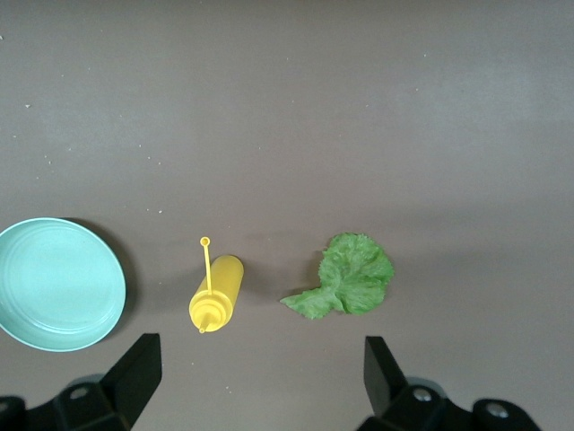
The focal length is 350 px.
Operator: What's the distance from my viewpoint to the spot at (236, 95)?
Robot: around 474 mm
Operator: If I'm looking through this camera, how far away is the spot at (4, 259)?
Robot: around 490 mm
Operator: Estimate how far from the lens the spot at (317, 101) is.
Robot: around 479 mm
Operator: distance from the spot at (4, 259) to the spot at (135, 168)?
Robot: around 231 mm
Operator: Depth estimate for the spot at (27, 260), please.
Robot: around 497 mm
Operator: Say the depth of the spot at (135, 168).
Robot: around 487 mm
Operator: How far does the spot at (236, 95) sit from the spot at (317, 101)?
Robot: around 111 mm
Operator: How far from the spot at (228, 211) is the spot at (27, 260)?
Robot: around 300 mm
